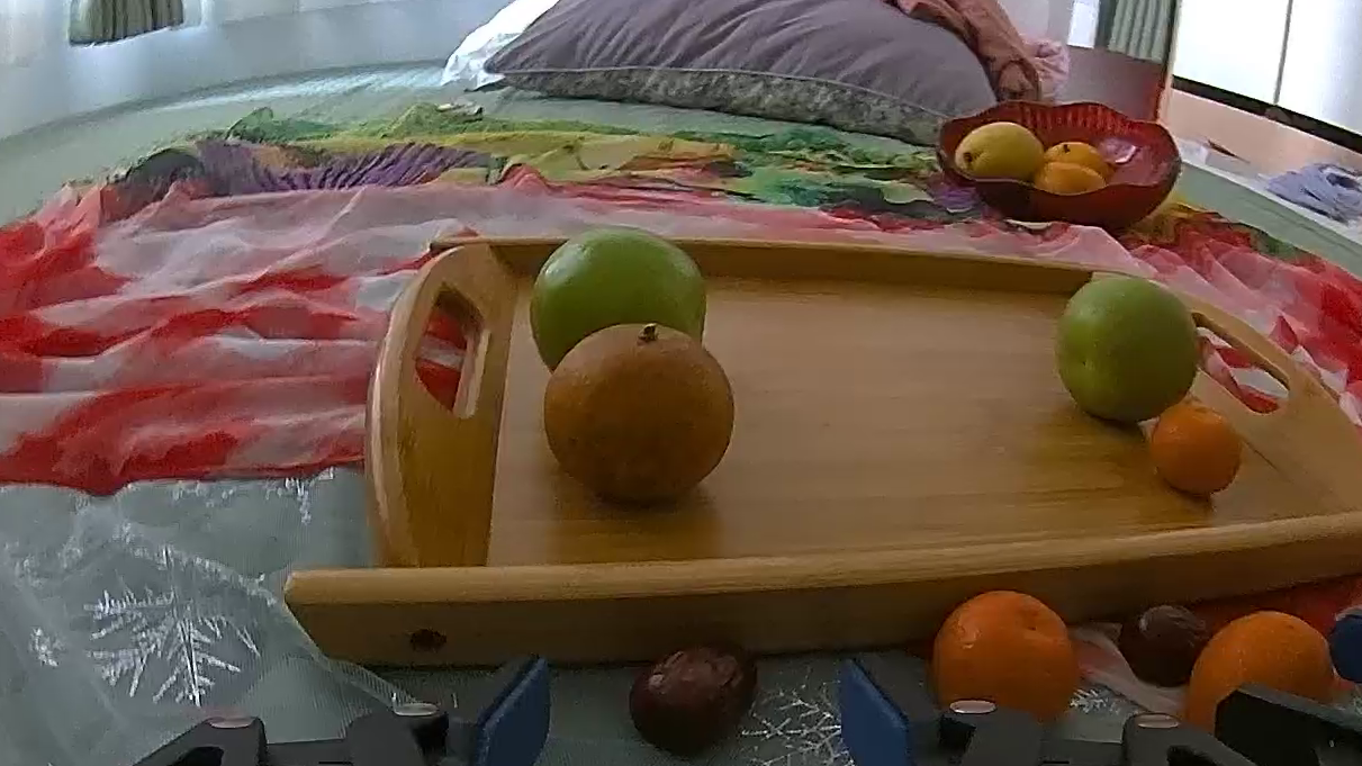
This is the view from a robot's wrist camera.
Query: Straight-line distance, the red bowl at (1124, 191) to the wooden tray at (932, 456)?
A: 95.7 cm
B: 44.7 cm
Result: B
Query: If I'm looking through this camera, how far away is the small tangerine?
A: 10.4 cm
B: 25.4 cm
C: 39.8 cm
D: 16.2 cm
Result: B
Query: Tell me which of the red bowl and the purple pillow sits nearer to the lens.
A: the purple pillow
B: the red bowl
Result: B
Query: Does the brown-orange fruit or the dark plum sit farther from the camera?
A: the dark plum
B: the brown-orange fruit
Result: B
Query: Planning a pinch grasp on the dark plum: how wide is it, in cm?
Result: 2.1 cm
